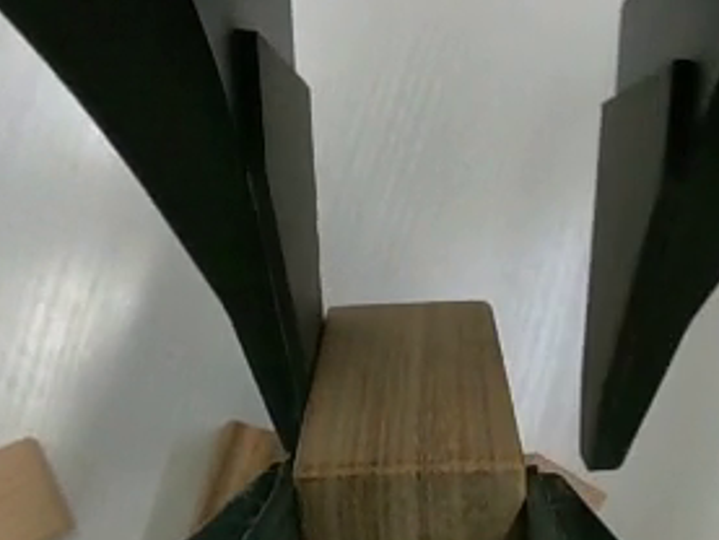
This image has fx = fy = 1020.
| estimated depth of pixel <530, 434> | 361 mm |
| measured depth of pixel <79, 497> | 324 mm |
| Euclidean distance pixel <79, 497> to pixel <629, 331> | 229 mm |
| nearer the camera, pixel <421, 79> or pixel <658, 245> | Pixel <658, 245> |
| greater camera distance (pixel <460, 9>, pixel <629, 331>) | Pixel <460, 9> |
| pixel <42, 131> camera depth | 346 mm |
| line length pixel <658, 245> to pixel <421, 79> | 259 mm |
